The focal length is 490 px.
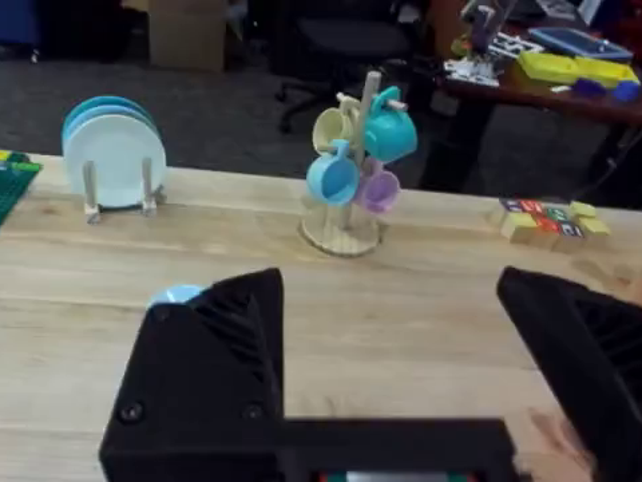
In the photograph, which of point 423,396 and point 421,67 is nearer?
point 423,396

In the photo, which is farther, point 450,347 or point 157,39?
point 157,39

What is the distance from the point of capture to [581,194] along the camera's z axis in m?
2.58

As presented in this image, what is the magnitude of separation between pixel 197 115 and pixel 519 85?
5.694ft

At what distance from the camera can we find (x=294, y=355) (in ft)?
1.58

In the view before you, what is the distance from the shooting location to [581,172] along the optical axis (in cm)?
280.3

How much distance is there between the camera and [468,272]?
0.62 meters

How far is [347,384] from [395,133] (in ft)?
0.83

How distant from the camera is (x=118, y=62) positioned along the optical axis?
303.7cm

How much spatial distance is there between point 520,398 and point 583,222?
1.044ft

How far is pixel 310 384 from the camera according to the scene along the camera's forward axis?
0.46 meters

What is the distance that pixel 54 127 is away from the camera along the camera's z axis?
2343 millimetres

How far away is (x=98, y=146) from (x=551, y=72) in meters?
1.43

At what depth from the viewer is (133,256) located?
544mm

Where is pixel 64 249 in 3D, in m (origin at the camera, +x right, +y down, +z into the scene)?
(-0.292, 0.010, 0.533)

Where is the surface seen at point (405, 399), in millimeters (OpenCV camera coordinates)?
(79, 150, 467)

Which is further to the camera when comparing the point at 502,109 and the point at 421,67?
the point at 502,109

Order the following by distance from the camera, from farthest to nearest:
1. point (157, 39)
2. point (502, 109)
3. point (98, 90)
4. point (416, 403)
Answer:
point (502, 109) → point (157, 39) → point (98, 90) → point (416, 403)

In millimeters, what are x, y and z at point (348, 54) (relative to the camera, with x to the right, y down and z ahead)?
(119, -834, 2204)

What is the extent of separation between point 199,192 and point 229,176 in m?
0.06

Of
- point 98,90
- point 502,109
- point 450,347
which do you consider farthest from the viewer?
point 502,109

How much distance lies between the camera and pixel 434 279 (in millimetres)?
603

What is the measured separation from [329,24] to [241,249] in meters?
2.18
